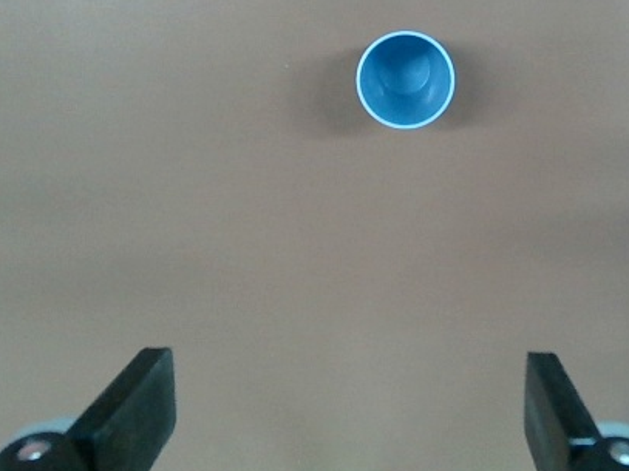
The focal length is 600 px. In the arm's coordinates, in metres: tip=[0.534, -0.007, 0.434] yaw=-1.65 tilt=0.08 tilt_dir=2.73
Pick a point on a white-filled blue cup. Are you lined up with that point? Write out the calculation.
White-filled blue cup: at (407, 76)
Going straight down, the gripper lands at: (390, 126)
Offset right in the picture ≈ 0.017 m
Offset up in the picture ≈ 0.050 m
Picture right, in the arm's axes = (cos(yaw), sin(yaw)) = (cos(-1.65), sin(-1.65)) = (-0.079, -0.997)
Picture up, in the arm's axes = (-sin(yaw), cos(yaw)) = (0.997, -0.079)
Move = offset right · picture right + offset up · picture up = 0.017 · (-0.079, -0.997) + 0.050 · (0.997, -0.079) = (0.049, -0.021) m
Target = tip + move = (0.534, -0.007) + (0.049, -0.021) = (0.583, -0.028) m
Length of the move = √(0.049² + (-0.021)²) = 0.053 m
Lined up (within 0.02 m)? 0.053 ≥ 0.02, so no
